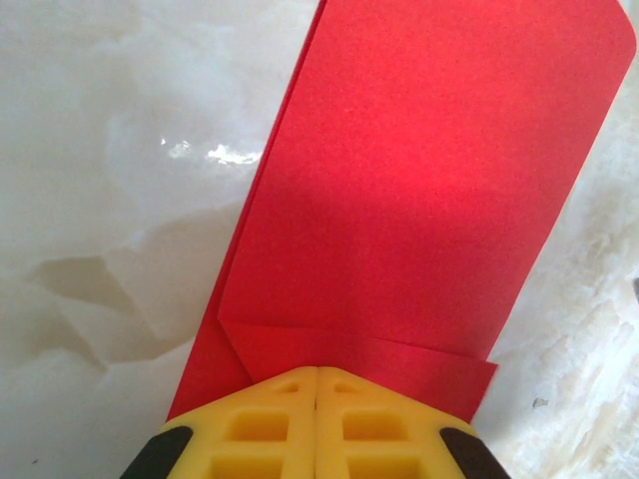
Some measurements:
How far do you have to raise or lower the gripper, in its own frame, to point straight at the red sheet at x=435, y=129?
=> 56 mm up
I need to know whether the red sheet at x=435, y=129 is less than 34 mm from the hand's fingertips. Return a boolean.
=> False
